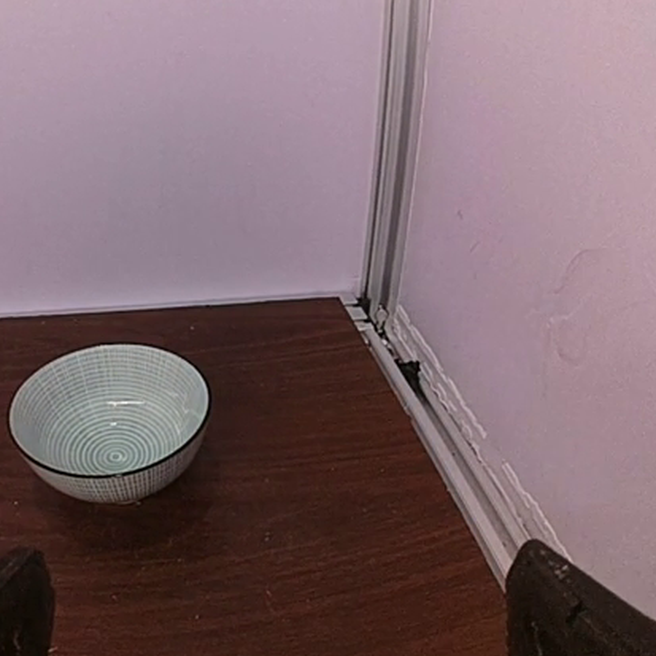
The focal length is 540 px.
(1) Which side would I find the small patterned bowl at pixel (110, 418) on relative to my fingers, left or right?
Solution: Left, I think.
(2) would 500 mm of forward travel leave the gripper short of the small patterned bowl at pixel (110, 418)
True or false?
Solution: False.
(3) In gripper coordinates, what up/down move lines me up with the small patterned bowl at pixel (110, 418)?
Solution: Move the gripper 107 mm down.
